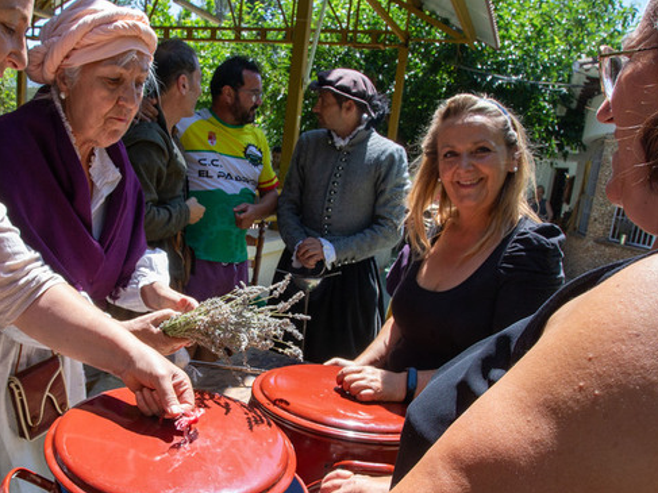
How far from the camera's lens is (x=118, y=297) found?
231 centimetres

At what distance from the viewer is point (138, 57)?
216 centimetres

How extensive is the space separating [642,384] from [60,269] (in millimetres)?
1755

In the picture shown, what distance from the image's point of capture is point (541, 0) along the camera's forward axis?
17.9 meters

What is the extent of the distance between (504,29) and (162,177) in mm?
14394

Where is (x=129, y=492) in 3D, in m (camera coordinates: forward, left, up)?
(1.10, 0.34, -0.42)

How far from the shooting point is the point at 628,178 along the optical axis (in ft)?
3.10

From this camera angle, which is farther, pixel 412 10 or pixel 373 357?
pixel 412 10

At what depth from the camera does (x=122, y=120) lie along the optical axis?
2.15 meters

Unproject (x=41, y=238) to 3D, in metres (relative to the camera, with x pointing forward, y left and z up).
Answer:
(1.98, 0.86, 0.02)

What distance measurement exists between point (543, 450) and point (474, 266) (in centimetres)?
176

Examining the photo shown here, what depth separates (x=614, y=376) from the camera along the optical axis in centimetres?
62

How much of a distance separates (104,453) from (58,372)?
31.1 inches

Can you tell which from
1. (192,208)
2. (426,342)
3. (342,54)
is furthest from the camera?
(342,54)

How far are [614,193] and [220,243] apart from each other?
2979mm

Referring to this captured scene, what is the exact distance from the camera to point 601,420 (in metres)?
0.61

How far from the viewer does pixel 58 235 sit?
79.6 inches

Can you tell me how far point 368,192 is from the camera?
3948 millimetres

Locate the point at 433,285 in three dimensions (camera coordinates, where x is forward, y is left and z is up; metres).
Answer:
(2.44, -0.35, -0.14)

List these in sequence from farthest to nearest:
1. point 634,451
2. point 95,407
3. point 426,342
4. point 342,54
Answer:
1. point 342,54
2. point 426,342
3. point 95,407
4. point 634,451

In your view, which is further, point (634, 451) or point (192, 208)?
point (192, 208)

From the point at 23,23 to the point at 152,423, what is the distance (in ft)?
2.84
